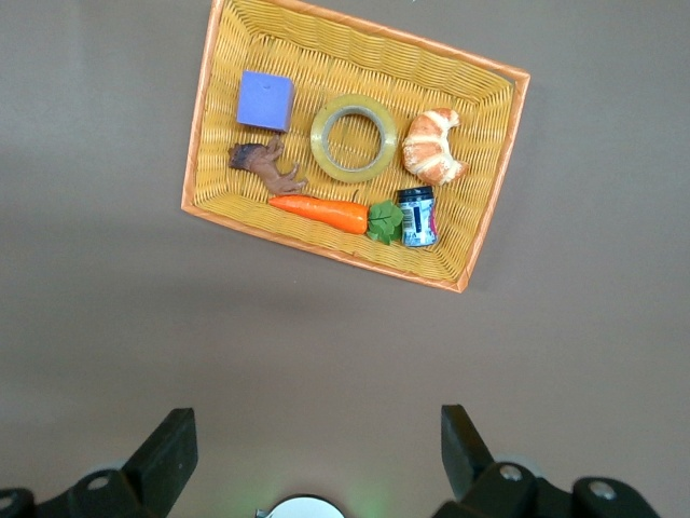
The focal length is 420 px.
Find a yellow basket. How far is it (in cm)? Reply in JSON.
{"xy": [334, 54], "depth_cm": 55.1}
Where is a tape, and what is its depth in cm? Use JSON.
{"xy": [353, 103], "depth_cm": 53.2}
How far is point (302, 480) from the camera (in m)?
0.676
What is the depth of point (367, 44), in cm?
51.6
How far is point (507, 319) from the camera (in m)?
0.620
